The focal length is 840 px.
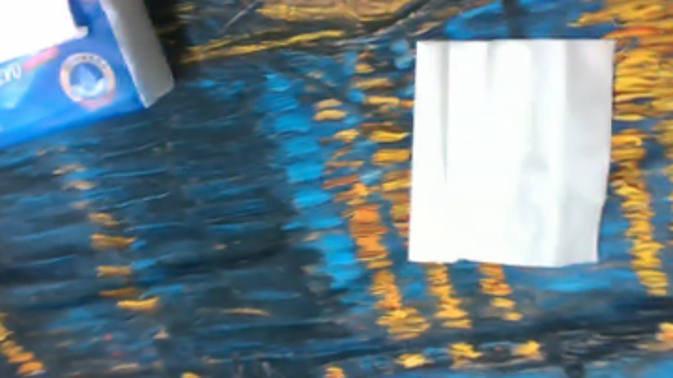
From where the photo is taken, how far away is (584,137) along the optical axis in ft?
1.524

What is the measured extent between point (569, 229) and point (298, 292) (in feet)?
0.568

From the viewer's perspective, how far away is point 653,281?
19.21 inches

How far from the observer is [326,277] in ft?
1.750

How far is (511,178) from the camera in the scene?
0.482 meters

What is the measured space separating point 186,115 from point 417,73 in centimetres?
14.4

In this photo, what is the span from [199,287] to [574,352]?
0.790 feet

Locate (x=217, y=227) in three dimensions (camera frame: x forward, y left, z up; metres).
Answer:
(0.535, 0.075, -0.024)

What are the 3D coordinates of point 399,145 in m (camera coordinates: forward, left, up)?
(0.490, -0.036, 0.026)

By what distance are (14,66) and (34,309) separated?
199mm

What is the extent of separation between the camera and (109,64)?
18.05 inches

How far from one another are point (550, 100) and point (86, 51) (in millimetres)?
254

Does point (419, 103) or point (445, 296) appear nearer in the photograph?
point (419, 103)

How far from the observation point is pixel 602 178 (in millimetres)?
471

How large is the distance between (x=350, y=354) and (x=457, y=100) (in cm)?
18.7

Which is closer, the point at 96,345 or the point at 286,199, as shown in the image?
the point at 286,199

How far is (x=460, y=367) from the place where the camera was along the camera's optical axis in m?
0.540

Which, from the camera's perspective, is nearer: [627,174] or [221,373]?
[627,174]

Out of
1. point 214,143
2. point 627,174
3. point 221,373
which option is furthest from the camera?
point 221,373

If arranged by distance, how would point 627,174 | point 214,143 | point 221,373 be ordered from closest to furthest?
point 627,174 → point 214,143 → point 221,373

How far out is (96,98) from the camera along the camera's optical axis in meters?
0.467

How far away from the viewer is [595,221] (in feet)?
1.582

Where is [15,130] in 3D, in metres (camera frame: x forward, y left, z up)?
(0.485, 0.184, 0.034)
